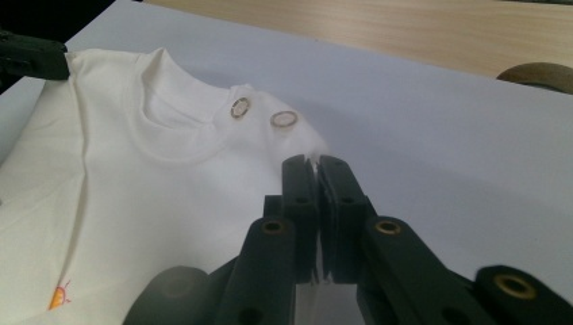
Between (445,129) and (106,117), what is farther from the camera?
(106,117)

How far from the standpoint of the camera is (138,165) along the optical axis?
8.29 inches

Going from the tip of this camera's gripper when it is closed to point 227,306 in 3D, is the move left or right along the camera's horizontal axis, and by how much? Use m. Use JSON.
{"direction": "left", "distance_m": 0.019}

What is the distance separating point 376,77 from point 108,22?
407 mm

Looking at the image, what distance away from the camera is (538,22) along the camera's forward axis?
208 millimetres

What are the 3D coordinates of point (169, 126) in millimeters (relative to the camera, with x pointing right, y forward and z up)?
(-84, 212, 25)

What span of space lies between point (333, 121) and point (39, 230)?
22.5 centimetres

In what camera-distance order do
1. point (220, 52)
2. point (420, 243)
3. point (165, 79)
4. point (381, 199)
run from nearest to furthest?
1. point (420, 243)
2. point (381, 199)
3. point (165, 79)
4. point (220, 52)

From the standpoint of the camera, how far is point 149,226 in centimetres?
18.5

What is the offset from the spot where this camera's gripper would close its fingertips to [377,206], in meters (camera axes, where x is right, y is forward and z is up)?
(0.037, 0.034, -0.016)

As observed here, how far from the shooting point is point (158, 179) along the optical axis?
0.651 feet

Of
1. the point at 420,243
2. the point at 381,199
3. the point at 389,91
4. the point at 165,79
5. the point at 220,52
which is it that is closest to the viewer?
the point at 420,243

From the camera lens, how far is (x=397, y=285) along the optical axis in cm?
5.3

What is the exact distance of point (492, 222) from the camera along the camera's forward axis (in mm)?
130

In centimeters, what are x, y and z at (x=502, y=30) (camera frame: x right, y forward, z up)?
(15.9, 21.4, 9.6)

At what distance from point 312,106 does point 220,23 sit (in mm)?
175

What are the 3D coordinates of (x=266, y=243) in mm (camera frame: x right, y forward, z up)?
(-4, 64, -18)

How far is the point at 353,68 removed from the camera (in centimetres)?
21.0

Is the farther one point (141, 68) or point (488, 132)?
point (141, 68)

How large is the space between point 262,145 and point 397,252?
4.44 inches

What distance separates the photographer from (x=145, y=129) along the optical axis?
0.710ft

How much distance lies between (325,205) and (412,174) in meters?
0.089

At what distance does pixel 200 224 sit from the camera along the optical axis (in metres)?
0.174

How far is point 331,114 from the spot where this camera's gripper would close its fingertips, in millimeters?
89

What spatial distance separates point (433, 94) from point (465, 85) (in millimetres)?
18

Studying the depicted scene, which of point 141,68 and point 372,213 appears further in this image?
point 141,68

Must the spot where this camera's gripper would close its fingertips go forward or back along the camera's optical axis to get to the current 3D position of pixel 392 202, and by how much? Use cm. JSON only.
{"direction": "forward", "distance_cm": 3.3}
